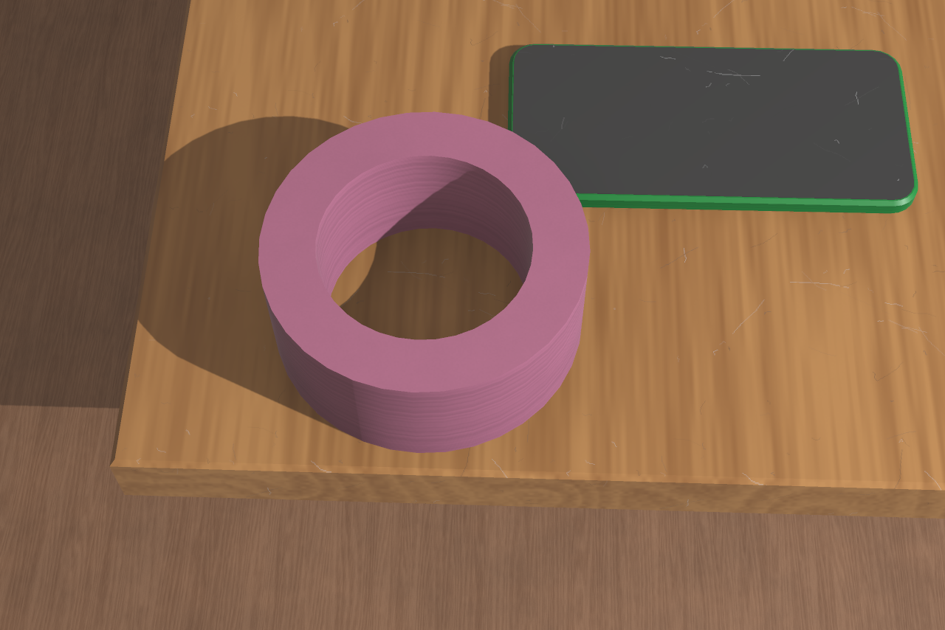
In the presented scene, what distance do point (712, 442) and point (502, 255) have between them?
0.11 m

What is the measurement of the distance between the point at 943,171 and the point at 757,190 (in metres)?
0.08

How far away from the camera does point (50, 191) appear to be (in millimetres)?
1451

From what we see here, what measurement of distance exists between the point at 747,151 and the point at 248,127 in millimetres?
200

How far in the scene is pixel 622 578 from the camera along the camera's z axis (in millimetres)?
1253

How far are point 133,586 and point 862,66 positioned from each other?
0.84 metres

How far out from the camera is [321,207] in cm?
53.1

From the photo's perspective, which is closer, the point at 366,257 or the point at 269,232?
the point at 269,232

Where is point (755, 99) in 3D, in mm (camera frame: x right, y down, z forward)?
(114, -87, 603)

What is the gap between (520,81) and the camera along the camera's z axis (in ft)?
2.00

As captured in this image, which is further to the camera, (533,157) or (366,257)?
(366,257)

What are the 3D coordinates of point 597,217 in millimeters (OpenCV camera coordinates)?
(49, -38, 585)

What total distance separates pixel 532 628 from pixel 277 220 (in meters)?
0.77

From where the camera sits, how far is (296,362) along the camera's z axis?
0.52 meters

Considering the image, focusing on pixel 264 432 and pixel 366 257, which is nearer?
pixel 264 432

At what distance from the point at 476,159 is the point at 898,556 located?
84.5 centimetres

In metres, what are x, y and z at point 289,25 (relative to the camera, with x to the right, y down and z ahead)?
(-0.077, -0.123, 0.635)

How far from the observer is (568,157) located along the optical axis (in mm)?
590

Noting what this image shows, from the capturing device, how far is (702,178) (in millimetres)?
584

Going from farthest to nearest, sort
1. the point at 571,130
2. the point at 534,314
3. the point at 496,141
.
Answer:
the point at 571,130 → the point at 496,141 → the point at 534,314

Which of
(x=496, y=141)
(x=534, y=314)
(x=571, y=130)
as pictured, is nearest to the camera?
(x=534, y=314)

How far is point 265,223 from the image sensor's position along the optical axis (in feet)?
1.73

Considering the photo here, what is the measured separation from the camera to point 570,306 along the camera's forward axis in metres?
0.51
